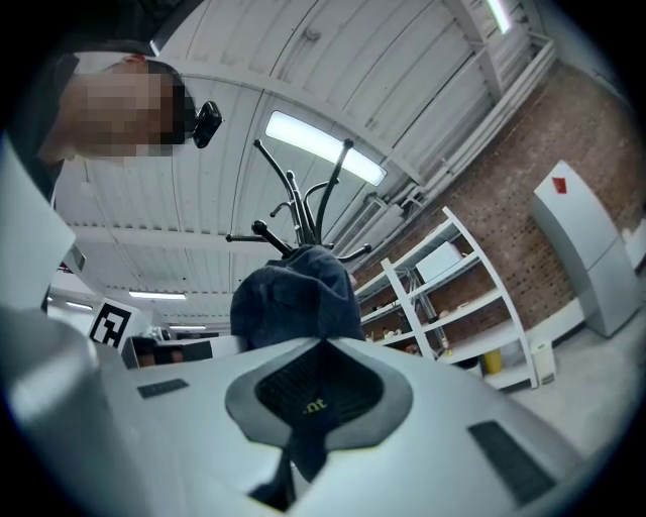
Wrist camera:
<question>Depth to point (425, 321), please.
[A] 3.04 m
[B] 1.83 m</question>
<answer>[B]</answer>
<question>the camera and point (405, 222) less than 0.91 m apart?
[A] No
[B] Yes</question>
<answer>[A]</answer>
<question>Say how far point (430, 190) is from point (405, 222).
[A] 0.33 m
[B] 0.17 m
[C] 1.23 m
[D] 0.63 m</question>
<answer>[D]</answer>
